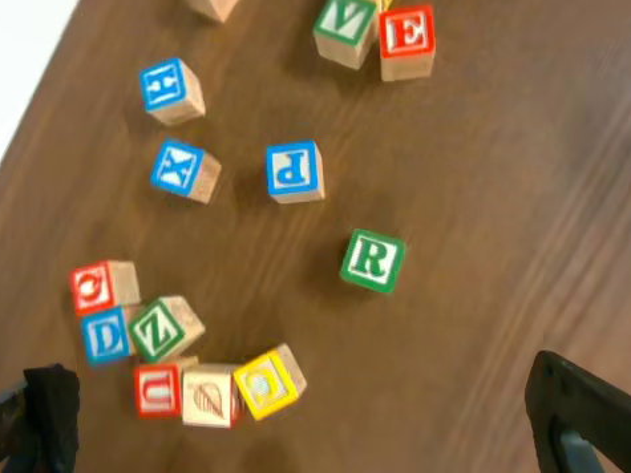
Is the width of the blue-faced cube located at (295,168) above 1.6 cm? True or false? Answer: true
